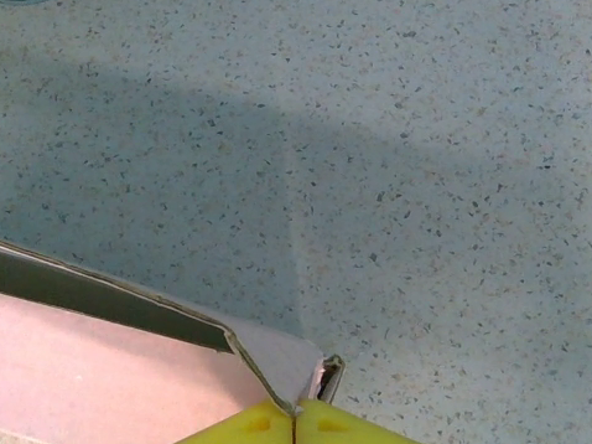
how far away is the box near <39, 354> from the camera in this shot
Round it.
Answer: 10 cm
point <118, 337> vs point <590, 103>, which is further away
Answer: point <590, 103>
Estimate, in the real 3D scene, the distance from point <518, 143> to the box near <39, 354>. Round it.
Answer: 24 cm
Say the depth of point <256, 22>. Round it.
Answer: 28 cm
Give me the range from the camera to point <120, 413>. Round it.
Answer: 10 cm
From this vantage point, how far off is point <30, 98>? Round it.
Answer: 27 cm
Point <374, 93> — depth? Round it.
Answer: 27 cm
